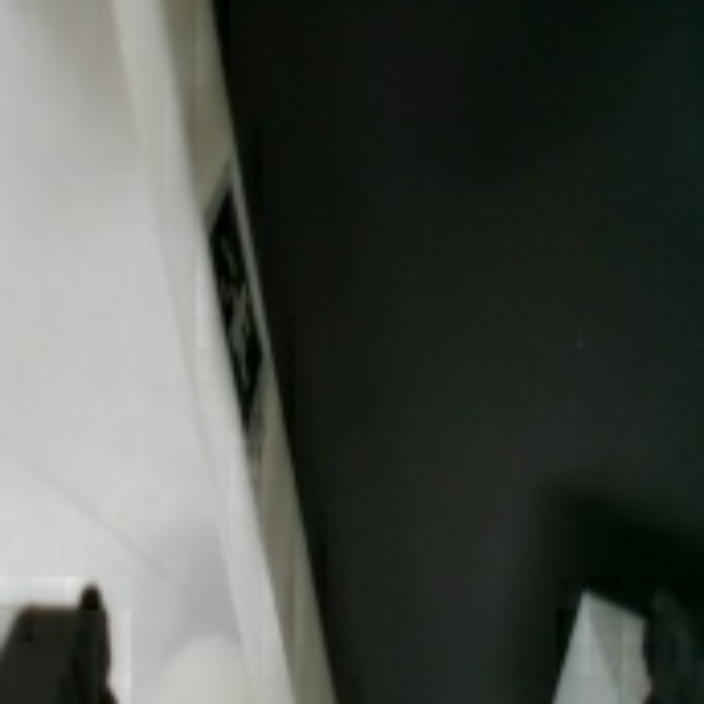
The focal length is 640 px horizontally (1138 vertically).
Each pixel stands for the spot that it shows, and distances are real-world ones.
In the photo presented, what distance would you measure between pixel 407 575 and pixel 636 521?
1.90 inches

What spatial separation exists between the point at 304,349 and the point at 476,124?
0.04 metres

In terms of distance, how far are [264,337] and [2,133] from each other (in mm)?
54

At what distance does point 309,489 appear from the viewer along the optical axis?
5.41 inches

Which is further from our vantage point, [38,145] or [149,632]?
[149,632]

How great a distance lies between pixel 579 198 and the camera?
124mm

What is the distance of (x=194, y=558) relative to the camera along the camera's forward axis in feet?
0.46

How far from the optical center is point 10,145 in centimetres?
12.1

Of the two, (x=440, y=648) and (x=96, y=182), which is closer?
(x=96, y=182)

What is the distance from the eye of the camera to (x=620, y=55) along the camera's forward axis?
0.389 feet

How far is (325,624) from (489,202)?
63mm

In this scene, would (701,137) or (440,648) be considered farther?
(440,648)

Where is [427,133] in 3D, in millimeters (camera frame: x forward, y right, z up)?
(122, 14, 23)

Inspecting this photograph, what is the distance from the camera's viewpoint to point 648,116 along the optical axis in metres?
0.12

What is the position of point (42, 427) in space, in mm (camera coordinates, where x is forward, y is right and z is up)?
(134, -65, -9)

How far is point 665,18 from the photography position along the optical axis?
0.12 meters

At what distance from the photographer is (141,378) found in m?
0.13

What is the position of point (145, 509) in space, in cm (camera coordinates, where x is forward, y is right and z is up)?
(13.9, -4.4, -1.9)

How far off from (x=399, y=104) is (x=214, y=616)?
7.5 cm

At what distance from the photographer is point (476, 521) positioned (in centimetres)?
13.9
